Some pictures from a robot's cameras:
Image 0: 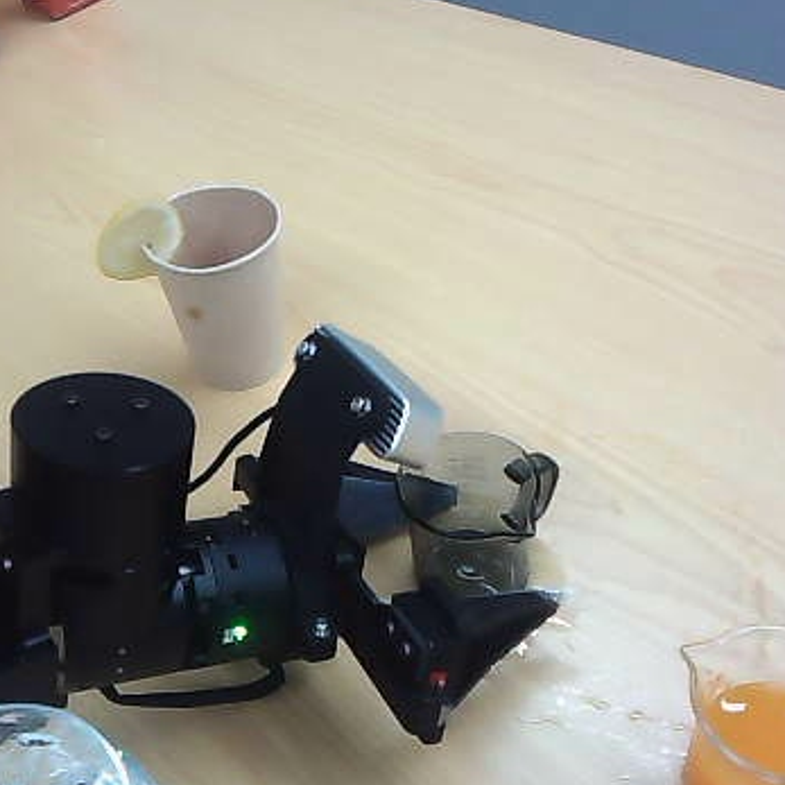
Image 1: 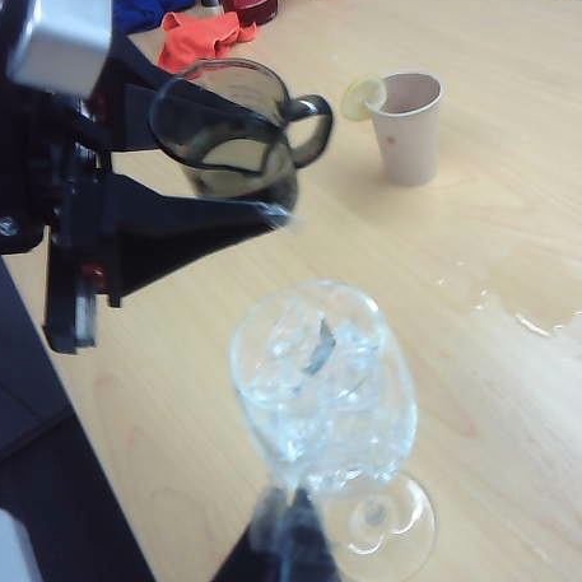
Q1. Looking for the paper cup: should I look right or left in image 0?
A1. left

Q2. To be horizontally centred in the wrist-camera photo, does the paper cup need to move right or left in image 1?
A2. left

